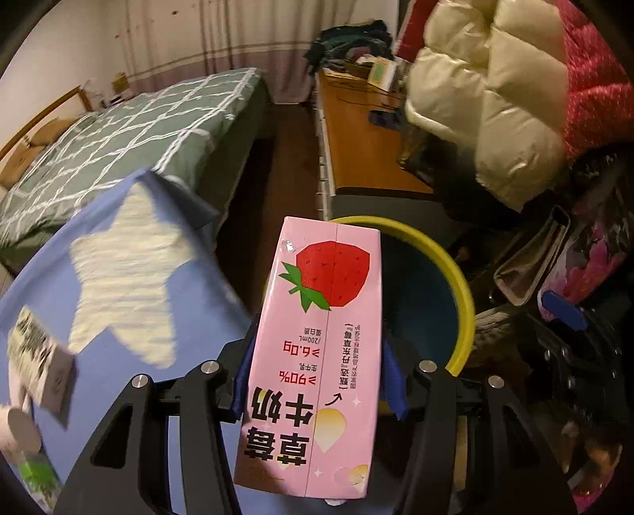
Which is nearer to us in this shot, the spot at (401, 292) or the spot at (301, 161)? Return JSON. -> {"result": "spot at (401, 292)"}
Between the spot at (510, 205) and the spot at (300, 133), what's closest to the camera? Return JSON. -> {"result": "spot at (510, 205)"}
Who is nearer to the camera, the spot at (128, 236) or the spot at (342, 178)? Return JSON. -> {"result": "spot at (128, 236)"}
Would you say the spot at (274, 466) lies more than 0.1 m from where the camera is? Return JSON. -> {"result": false}
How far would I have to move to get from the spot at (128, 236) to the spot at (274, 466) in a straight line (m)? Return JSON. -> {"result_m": 0.27}
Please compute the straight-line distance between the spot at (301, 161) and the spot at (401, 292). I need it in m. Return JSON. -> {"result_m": 1.59}
